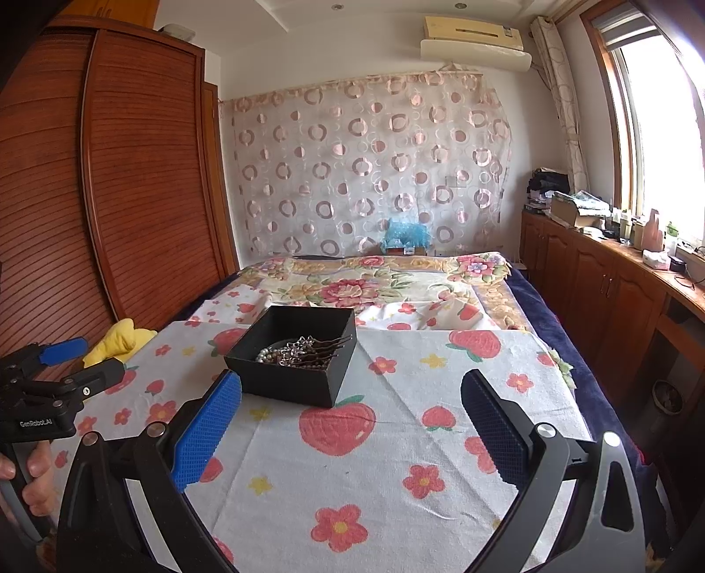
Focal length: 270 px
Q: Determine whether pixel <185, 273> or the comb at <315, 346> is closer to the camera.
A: comb at <315, 346>
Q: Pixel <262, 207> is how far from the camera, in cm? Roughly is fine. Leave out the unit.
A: 218
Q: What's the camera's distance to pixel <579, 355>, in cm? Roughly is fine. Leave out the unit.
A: 63
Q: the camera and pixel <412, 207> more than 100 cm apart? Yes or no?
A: yes
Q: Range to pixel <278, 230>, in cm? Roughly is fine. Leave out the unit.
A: 225
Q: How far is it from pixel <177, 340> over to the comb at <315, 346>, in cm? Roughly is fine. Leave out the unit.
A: 29
